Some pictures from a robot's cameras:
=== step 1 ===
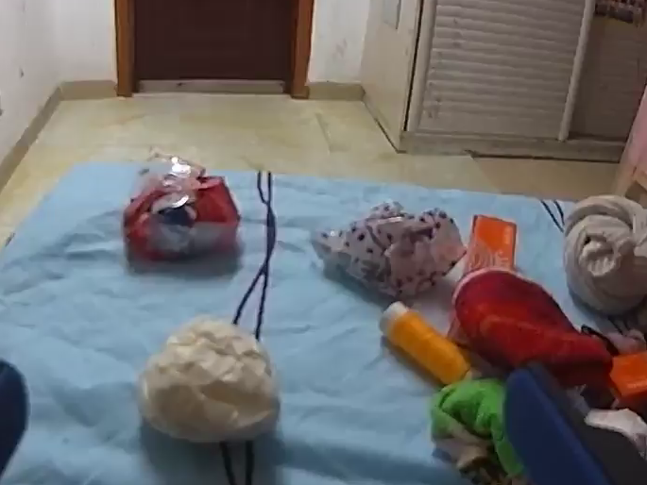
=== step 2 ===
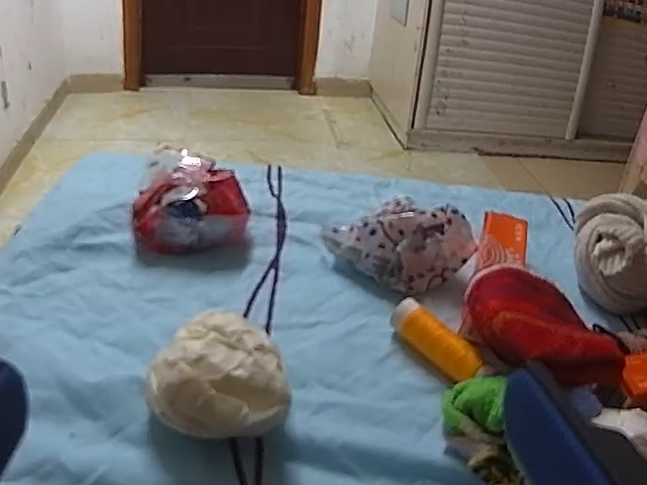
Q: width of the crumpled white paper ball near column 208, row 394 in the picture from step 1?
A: My estimate is 0.049 metres.
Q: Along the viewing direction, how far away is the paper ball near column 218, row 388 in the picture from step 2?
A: Somewhere near 0.187 metres.
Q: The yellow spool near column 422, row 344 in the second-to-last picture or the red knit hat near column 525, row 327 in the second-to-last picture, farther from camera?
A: The yellow spool is the farther one.
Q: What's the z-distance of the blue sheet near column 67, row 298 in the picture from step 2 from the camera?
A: That's 0.270 metres.
